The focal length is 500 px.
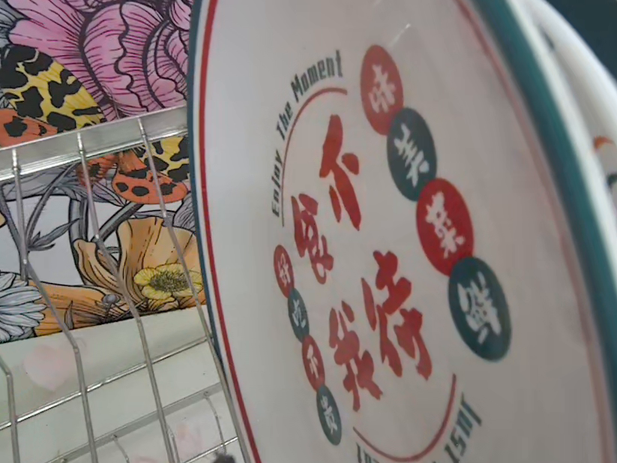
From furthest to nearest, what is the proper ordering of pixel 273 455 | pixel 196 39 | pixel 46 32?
pixel 46 32
pixel 273 455
pixel 196 39

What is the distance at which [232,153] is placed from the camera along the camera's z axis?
185mm

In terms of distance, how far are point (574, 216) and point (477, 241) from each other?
0.030 metres

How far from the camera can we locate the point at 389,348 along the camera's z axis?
0.416 feet

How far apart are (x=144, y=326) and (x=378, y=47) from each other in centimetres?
49.7

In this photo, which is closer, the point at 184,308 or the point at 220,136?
the point at 220,136

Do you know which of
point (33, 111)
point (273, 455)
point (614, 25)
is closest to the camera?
point (614, 25)

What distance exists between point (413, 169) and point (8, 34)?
315 mm

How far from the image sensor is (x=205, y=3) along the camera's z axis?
6.29 inches

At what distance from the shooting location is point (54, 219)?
446 mm

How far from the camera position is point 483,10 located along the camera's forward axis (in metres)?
0.065

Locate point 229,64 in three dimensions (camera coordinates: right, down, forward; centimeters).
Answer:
(-2.3, -5.0, 16.4)

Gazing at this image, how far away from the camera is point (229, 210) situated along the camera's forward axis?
19.9 centimetres

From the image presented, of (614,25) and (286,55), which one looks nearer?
(614,25)

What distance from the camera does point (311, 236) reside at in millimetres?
157

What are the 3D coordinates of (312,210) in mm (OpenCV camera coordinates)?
(2, -6, 152)

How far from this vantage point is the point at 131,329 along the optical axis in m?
0.549

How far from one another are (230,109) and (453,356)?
0.110 meters

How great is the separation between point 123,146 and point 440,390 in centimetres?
17.5

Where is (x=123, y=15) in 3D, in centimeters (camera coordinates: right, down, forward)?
(-11.0, -12.5, 33.0)

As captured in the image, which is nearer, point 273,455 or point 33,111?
point 273,455

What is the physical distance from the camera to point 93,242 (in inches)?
18.64

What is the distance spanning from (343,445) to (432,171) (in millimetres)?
100
